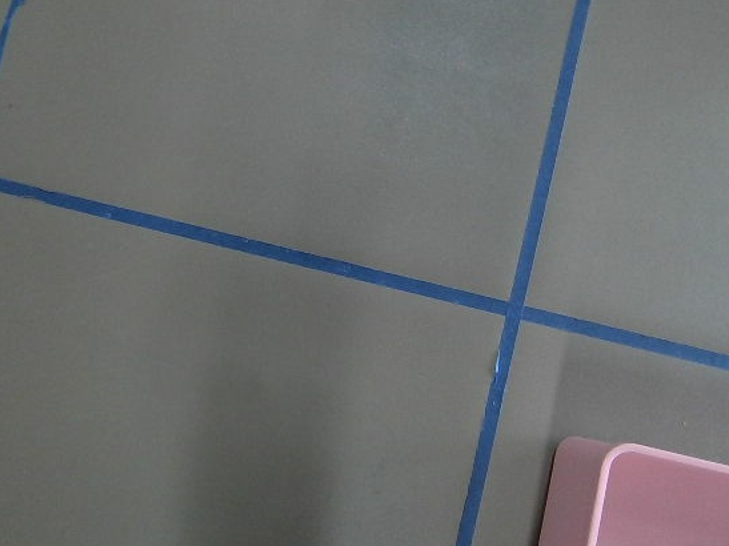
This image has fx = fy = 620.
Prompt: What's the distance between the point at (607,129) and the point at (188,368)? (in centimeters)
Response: 33.5 cm

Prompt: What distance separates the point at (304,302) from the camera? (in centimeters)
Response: 42.2 cm

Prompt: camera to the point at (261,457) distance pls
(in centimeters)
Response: 40.9 cm

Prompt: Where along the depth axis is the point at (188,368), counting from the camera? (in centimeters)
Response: 41.6 cm

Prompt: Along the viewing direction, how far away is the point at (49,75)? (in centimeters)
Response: 44.1 cm

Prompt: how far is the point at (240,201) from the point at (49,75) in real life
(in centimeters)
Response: 16.7 cm

